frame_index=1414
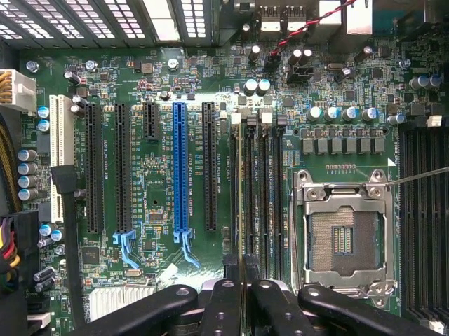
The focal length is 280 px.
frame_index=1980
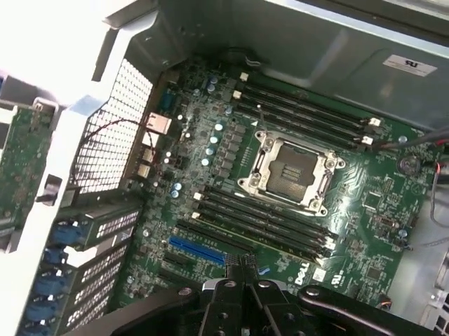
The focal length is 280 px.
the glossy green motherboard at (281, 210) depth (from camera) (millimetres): 306
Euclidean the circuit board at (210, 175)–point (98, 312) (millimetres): 191
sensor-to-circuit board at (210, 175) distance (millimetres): 312
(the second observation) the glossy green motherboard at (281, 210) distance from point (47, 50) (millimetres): 347
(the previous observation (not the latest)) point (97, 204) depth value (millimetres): 195
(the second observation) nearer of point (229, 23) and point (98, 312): point (229, 23)
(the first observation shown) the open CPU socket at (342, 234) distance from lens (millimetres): 199
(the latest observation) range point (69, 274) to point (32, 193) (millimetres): 156
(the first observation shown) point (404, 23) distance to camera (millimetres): 197
